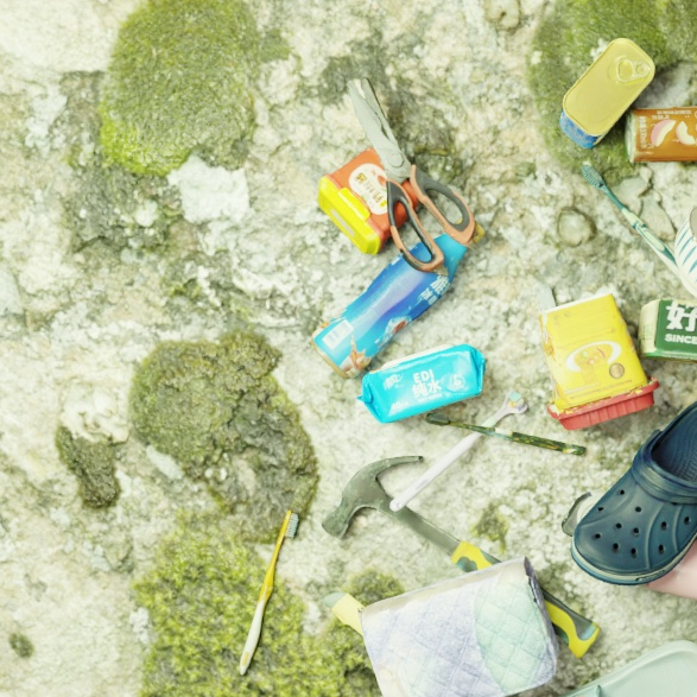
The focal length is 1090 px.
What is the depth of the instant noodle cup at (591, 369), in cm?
114.9
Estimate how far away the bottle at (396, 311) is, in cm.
117.0
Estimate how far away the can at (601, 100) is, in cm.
115.4
